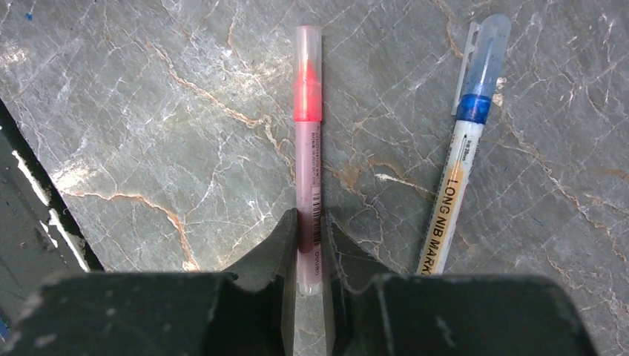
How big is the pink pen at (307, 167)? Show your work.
True span ≈ 11.8 cm
Edge pixels: (307, 26), (307, 294)
Apparent span = 294 - 26 = 268 px
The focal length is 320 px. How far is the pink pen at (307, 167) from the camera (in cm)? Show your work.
Distance = focal length × true span / apparent span = 320 × 11.8 / 268 = 14.1 cm
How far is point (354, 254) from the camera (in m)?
0.091
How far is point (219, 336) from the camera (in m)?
0.037
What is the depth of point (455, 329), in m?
0.031
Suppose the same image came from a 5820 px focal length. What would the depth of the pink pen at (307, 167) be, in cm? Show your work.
Distance = focal length × true span / apparent span = 5820 × 11.8 / 268 = 256.3 cm
